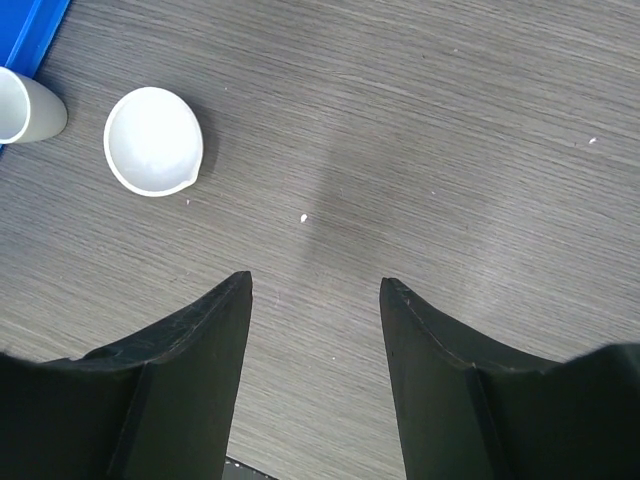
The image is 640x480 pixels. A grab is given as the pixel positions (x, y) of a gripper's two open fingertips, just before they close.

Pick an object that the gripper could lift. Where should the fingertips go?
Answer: [[163, 210], [174, 76]]

